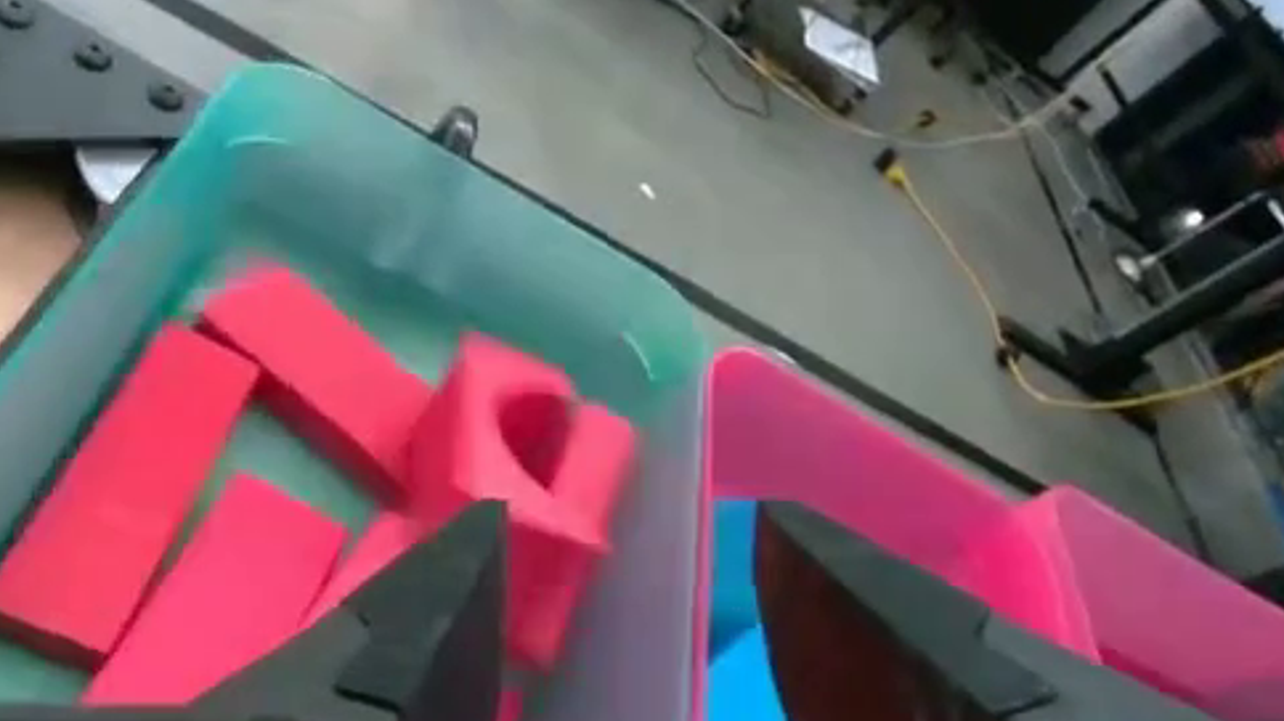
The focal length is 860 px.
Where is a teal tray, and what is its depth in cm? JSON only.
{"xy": [301, 181], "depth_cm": 22.1}
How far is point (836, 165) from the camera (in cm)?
254.4
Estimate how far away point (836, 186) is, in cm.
246.4
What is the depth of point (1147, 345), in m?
2.43
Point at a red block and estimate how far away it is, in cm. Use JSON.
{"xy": [72, 579], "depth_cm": 16.8}
